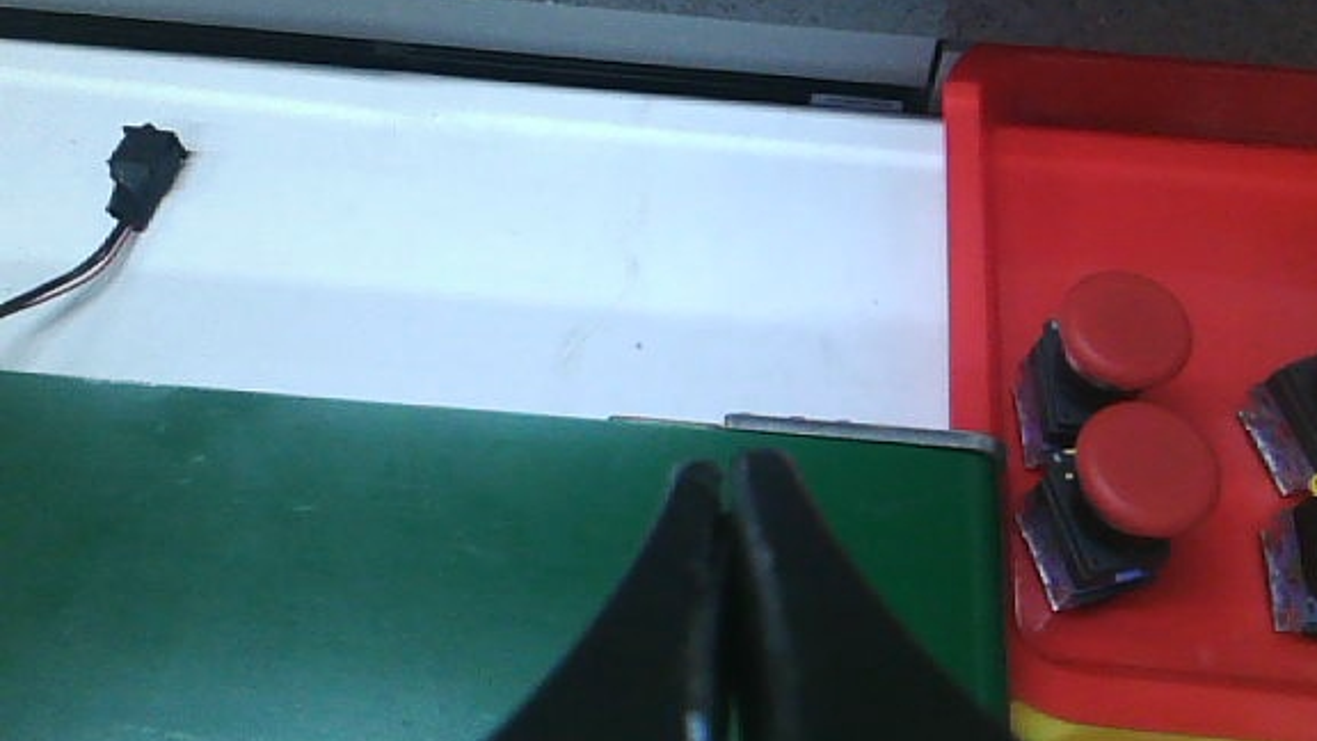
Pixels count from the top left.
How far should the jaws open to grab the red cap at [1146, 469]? about 3.6 cm
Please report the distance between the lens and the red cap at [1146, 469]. about 30.0 cm
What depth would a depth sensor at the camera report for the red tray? about 44.3 cm
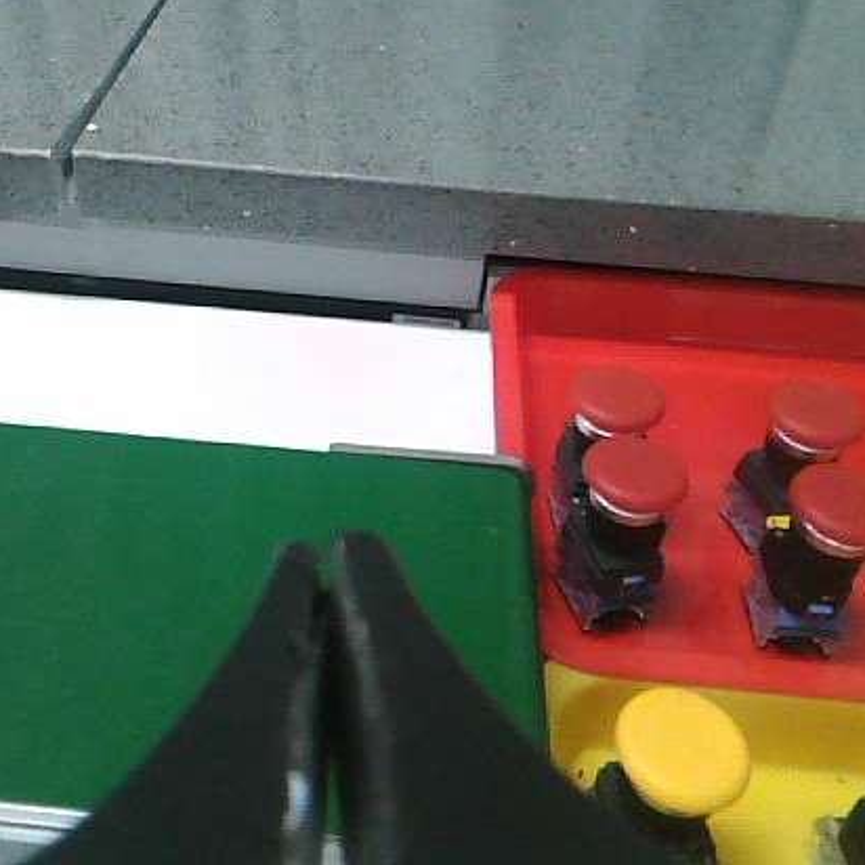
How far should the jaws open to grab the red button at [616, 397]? about 3.7 cm
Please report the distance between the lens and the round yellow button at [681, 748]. about 29.8 cm
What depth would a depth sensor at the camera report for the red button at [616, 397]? about 41.6 cm
